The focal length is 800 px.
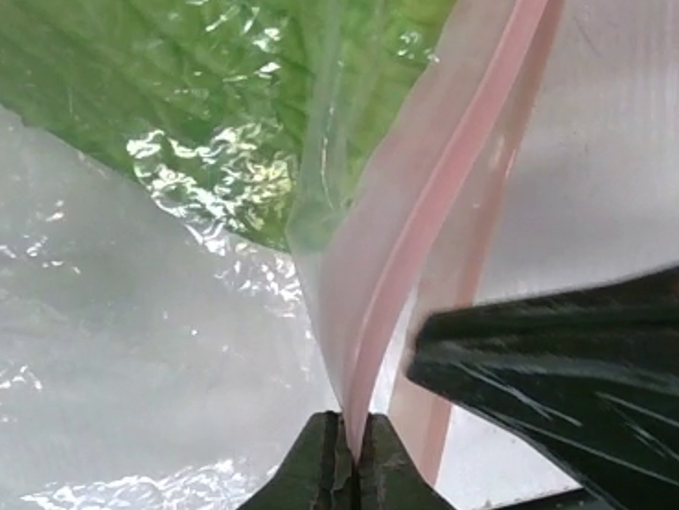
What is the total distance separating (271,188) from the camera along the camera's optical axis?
221 millimetres

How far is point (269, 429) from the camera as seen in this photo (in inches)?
9.50

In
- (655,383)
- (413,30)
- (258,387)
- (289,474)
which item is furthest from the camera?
(258,387)

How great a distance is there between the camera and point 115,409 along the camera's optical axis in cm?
23.6

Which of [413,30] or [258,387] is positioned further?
[258,387]

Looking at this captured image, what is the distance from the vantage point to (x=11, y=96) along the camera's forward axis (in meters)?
0.212

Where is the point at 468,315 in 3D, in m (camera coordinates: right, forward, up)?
(0.025, 0.155, -0.012)

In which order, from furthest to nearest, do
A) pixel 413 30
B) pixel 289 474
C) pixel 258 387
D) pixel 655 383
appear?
pixel 258 387
pixel 413 30
pixel 655 383
pixel 289 474

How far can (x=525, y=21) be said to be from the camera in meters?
0.218

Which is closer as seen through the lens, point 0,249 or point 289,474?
point 289,474

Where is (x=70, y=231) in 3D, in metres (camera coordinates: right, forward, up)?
(-0.074, 0.222, 0.006)

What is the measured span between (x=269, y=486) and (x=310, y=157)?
127 mm

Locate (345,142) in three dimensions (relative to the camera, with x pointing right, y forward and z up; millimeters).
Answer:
(1, 213, 29)

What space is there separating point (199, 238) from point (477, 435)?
4.13 inches

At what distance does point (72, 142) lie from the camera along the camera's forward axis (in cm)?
21.7

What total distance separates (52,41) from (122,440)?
11.4 centimetres

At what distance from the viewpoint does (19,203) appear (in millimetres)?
217

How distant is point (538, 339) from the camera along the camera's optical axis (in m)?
0.145

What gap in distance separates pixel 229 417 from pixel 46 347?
0.056 metres

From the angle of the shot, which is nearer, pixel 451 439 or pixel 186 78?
pixel 186 78

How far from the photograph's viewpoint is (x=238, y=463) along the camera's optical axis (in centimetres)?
24.4

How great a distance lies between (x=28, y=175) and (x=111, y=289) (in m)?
0.038

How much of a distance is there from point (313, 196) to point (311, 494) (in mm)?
129
